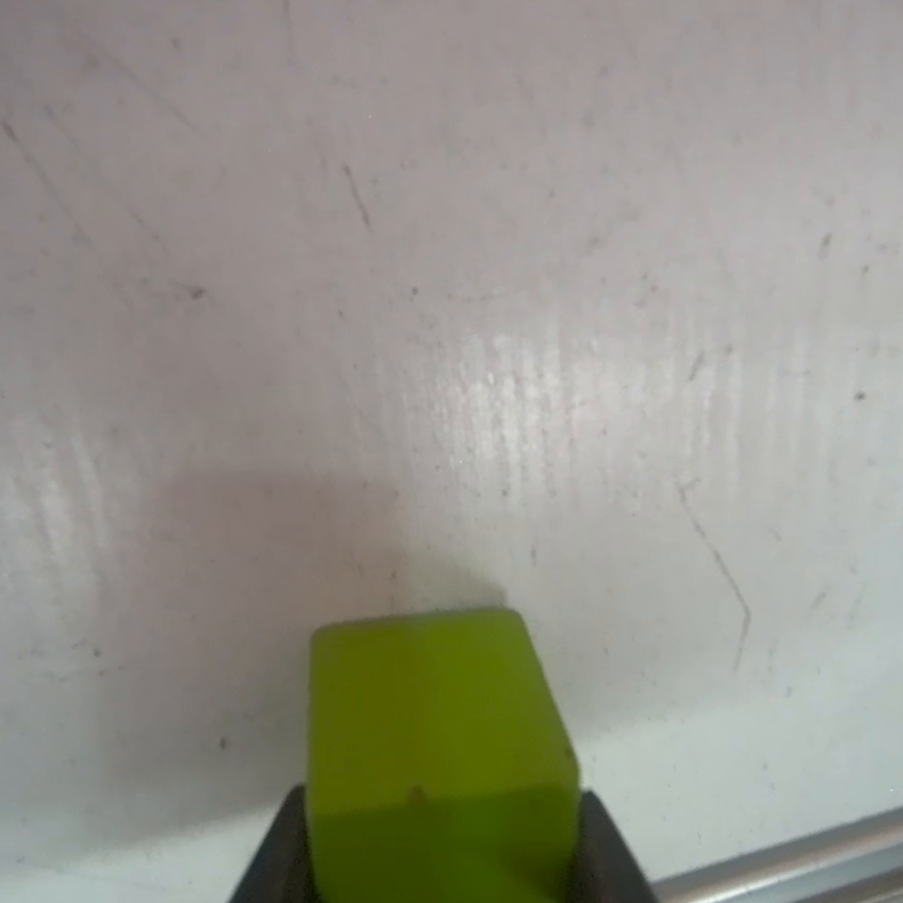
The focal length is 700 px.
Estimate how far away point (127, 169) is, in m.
0.073
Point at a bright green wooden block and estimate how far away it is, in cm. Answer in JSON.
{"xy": [440, 789], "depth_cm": 7.8}
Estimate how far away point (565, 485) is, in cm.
9.7
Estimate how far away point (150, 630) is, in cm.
9.3
